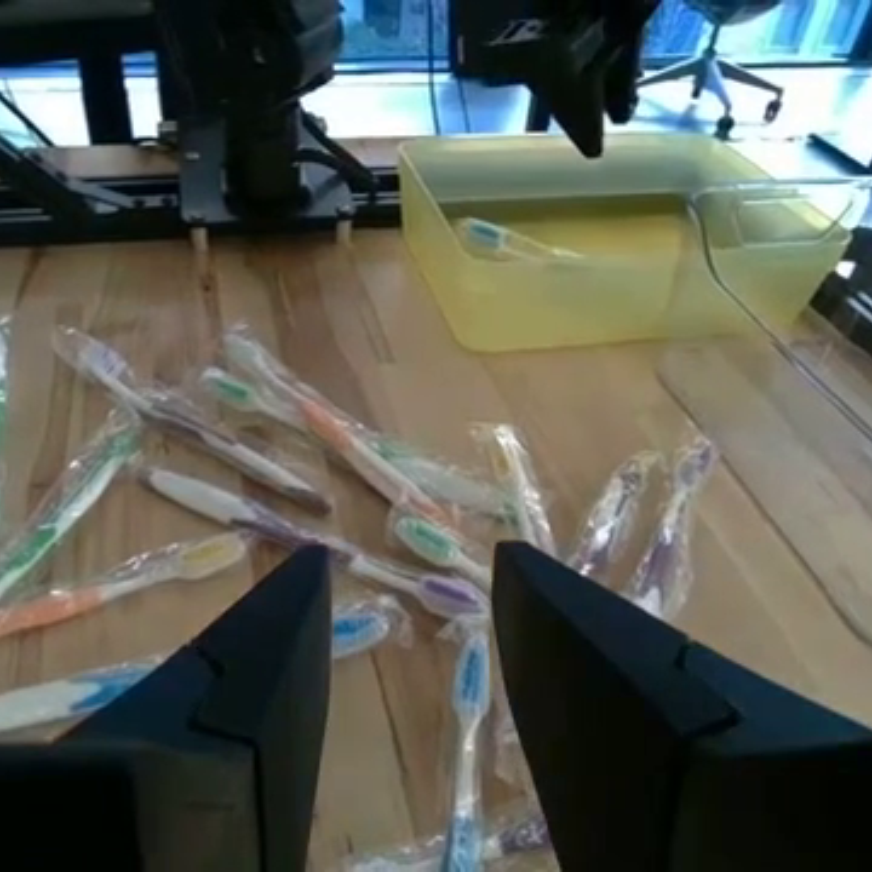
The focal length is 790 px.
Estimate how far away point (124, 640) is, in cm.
31.6
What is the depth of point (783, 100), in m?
3.385
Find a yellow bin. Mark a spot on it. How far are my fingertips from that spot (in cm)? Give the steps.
Where the fingertips would meet: pixel (428, 568), depth ≈ 10.9 cm
Yellow bin: pixel (601, 207), depth ≈ 62.3 cm
Forward = object depth - fingertip depth = 62.3 - 10.9 = 51.4 cm
Right of the fingertips ≈ 18.8 cm
Down from the fingertips ≈ -19.9 cm
Total distance = √(forward² + right² + down²) = √(51.4² + 18.8² + (-19.9)²) = 58.2 cm
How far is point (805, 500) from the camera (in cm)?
39.7
